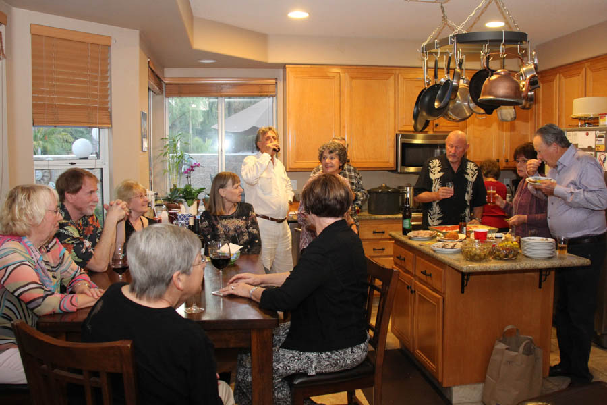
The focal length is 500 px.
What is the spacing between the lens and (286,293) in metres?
1.81

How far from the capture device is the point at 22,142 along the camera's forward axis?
310 centimetres

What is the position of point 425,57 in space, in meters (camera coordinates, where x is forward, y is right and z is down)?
(2.98, 0.72, -0.86)

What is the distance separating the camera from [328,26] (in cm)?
441

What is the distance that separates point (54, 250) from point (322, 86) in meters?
3.29

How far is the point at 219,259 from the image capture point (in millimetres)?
2027

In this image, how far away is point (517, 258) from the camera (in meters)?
2.66

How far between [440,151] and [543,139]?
2070mm

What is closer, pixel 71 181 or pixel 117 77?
pixel 71 181

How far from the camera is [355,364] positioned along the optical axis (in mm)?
1980

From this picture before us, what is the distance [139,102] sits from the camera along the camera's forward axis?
12.1ft

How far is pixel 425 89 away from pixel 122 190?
6.25ft

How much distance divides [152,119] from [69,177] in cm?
273

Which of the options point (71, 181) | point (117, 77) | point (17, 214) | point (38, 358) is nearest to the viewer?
point (38, 358)

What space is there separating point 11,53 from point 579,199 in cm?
344

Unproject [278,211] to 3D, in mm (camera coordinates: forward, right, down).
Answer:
(4059, -199, 74)

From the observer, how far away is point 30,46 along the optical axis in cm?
310

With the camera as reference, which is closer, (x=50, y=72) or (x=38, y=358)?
(x=38, y=358)

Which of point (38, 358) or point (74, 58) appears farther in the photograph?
point (74, 58)

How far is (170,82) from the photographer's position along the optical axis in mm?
5070

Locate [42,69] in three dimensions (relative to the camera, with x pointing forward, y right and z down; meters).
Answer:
(3.19, -1.66, -0.84)

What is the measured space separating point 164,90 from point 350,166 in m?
2.31

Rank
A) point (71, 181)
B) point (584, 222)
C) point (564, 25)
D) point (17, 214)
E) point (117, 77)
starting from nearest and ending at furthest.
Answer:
1. point (17, 214)
2. point (71, 181)
3. point (584, 222)
4. point (117, 77)
5. point (564, 25)
